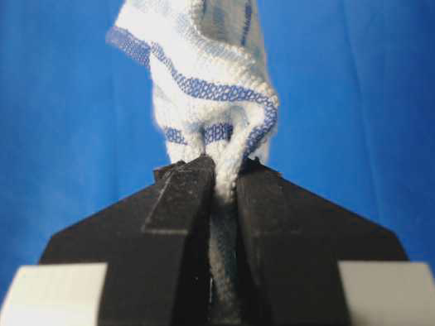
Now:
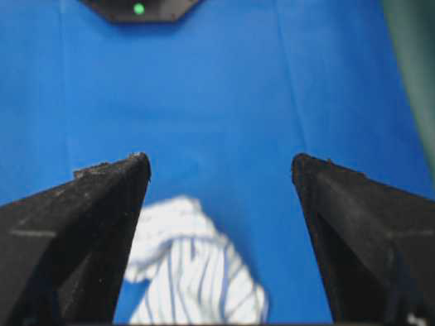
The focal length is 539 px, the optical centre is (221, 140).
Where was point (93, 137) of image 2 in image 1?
[132, 64]
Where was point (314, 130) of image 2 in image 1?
[364, 59]
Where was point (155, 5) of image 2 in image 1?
out of view
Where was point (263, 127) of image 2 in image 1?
[310, 55]
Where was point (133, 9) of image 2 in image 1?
out of view
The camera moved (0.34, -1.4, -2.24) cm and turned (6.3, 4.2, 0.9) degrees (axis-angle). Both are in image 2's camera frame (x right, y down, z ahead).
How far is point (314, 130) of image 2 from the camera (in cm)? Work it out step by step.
Match in image 1: (364, 59)
Lens distortion: small
With the camera's turn undone = (364, 59) rotated by (-6.3, -4.2, -0.9) degrees = (320, 118)
Parallax in y = 118 - 130 = -12 px
Pixels from centre = 118 - 140 = -22 px
Depth = (focal length * move down - pixels from centre * move ahead) / parallax = (539 * (-1.4) - (-22) * (-2.24)) / (-12) = (-754.6 - 49.28) / (-12) = -803.88 / (-12) = 67.0 cm
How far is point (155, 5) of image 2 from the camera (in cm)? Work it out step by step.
Match in image 1: out of view, so can't triangulate
Depth by eye ≈ 69.8 cm
